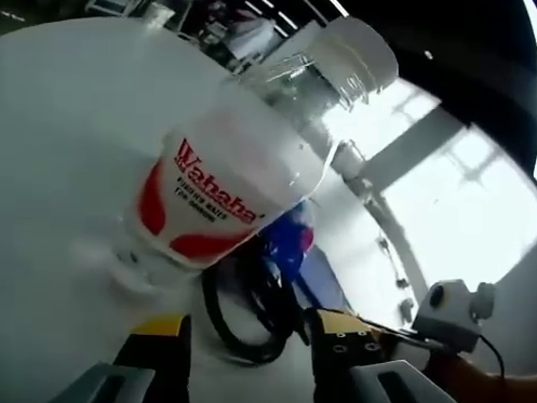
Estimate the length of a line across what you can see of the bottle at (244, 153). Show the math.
Real span ~ 4.4 cm
Endpoints: (207, 112), (293, 207)
Span in pixels = sqrt((293 - 207)**2 + (207 - 112)**2) = 128 px
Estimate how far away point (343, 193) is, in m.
0.94
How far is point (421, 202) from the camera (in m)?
2.02
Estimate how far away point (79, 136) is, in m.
0.16
